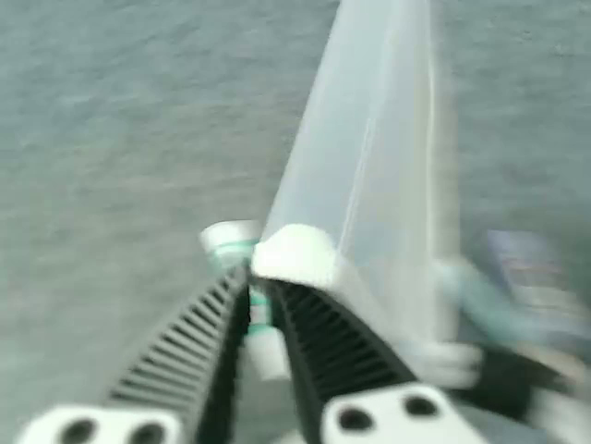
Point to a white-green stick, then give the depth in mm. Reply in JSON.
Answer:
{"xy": [226, 240], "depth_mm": 237}

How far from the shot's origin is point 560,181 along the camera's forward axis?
0.903 feet

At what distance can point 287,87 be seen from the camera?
299 mm

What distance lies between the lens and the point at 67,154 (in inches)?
10.20

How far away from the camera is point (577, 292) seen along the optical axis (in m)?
0.240

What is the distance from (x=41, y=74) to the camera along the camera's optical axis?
288 mm

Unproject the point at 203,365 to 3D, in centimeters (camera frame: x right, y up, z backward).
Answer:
(-1.9, -2.9, -8.6)

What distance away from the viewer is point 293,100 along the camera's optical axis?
293 mm

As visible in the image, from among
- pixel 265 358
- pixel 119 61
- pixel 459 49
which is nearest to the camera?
pixel 265 358

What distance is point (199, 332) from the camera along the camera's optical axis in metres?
0.095

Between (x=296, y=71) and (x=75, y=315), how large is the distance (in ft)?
0.708

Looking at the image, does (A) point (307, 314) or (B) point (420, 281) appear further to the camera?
(B) point (420, 281)

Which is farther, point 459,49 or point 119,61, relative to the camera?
point 459,49

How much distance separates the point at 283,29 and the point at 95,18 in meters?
0.143

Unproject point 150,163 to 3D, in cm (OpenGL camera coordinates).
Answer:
(-9.0, 3.7, -26.0)

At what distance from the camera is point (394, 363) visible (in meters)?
0.086

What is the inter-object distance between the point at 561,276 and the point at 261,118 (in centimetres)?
20.9
